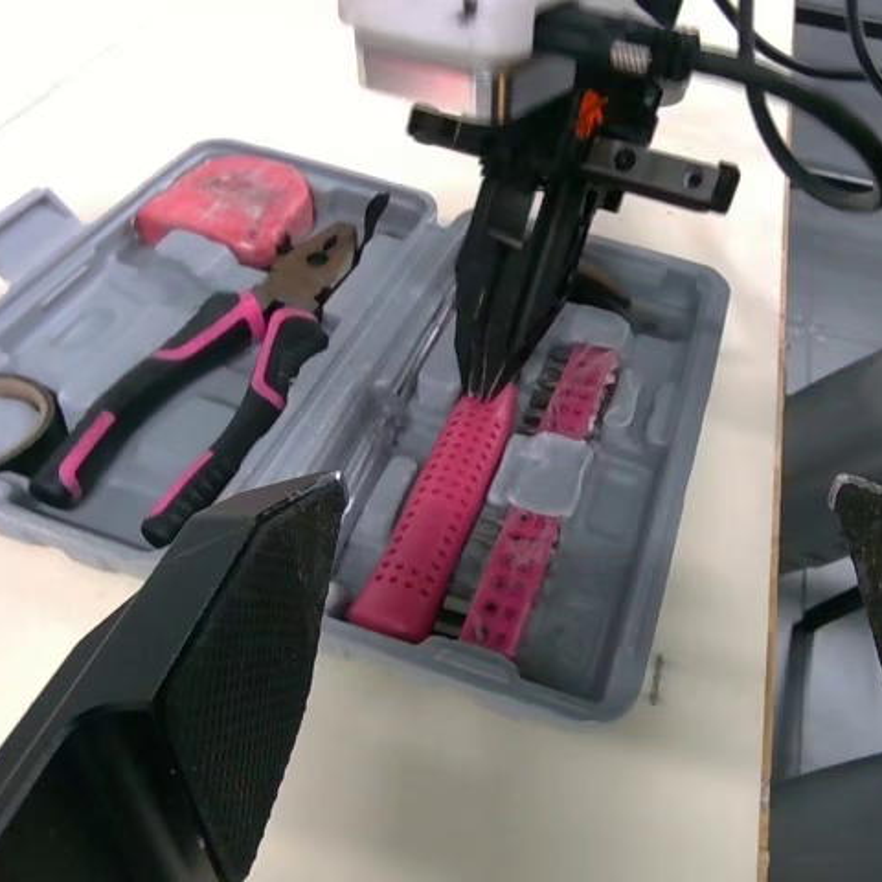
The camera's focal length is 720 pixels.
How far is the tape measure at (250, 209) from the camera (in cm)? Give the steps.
Physical size ≈ 6.2 cm
Opposite edges: (164, 190), (313, 224)
Apparent size = √((313 - 164)² + (224 - 190)²) = 153 px
Distance from the camera = focal length × physical size / apparent size = 720 × 6.2 / 153 = 29.2 cm
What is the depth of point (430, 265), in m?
0.290
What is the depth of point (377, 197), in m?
0.291
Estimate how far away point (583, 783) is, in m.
0.185
